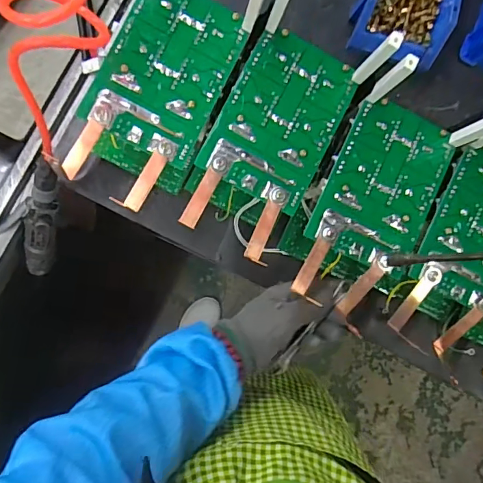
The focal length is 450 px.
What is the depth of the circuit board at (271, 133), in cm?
45.3
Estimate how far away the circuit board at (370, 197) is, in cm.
46.8
